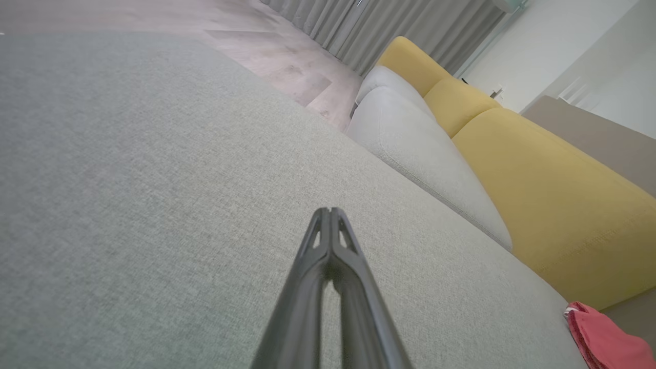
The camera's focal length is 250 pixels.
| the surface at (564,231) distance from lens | 69cm |
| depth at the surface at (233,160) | 22cm |
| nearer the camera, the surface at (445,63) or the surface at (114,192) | the surface at (114,192) |
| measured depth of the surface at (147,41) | 30cm |
